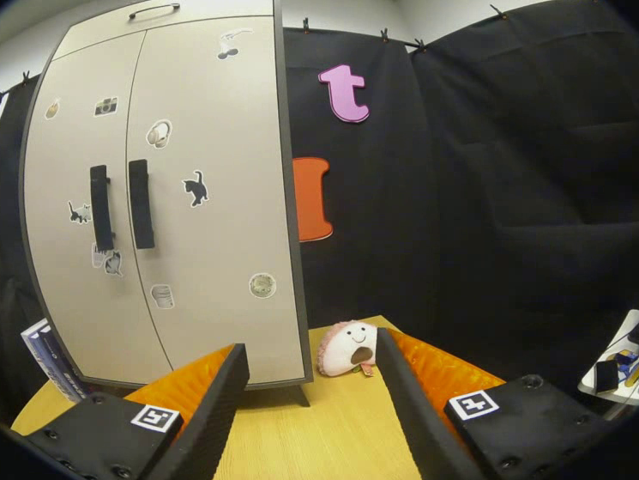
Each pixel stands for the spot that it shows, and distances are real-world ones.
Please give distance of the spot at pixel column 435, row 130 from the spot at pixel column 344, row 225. About 58 centimetres apart.
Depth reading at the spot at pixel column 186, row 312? Roughly 43 centimetres.
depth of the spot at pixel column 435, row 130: 96 centimetres from the camera.
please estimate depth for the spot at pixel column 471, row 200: Close to 86 centimetres.
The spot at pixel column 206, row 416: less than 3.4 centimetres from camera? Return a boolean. False
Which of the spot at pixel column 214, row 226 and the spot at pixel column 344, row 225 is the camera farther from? The spot at pixel column 344, row 225 is further.
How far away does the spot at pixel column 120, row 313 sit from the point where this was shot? Around 40 centimetres.
